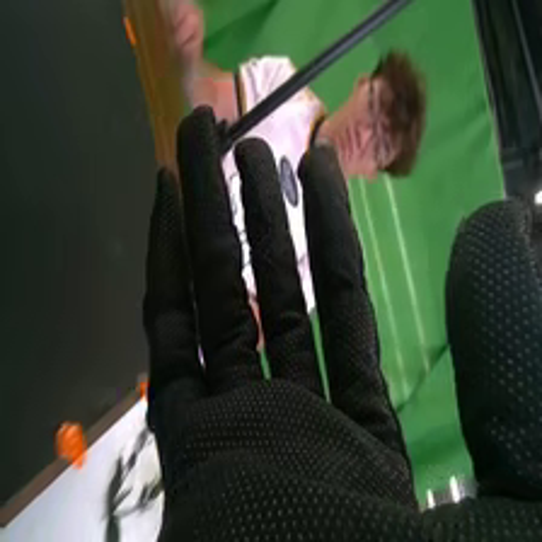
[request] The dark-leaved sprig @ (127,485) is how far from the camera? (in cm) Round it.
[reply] 24
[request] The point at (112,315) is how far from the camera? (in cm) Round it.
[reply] 26
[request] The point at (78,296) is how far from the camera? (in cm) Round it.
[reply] 23
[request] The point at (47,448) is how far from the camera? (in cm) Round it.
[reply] 18
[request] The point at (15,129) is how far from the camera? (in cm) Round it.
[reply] 20
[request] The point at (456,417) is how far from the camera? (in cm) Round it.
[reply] 142
